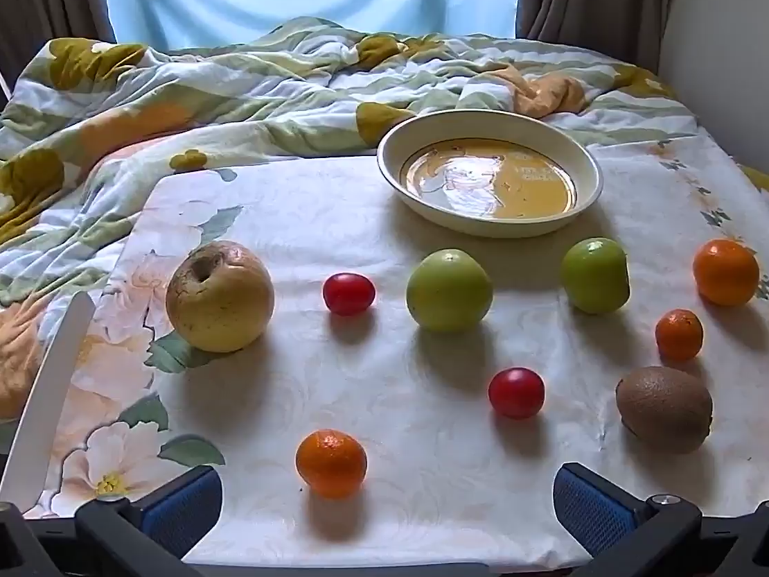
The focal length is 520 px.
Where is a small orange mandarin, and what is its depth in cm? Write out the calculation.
Location: (330, 460)
Edge pixels: (298, 447), (362, 479)
Apparent size = sqrt((362 - 298)^2 + (479 - 447)^2) = 72 px
Physical size ≈ 3.7 cm
Depth = focal length * physical size / apparent size = 520 * 3.7 / 72 = 26.7 cm
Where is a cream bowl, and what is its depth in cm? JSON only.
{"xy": [404, 141], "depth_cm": 46.1}
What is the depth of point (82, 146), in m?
0.817
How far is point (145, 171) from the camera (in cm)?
75.9
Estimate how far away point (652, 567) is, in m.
0.069
